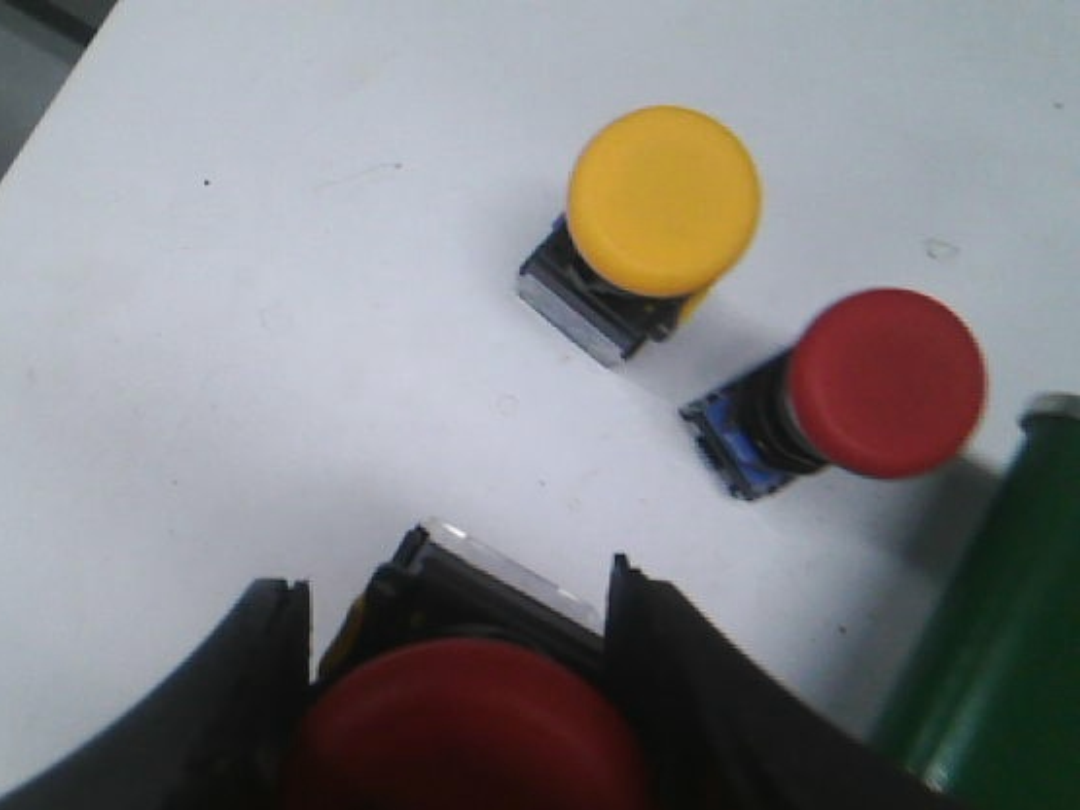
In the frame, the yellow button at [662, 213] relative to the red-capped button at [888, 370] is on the left.
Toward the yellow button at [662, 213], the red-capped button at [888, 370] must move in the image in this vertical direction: up.
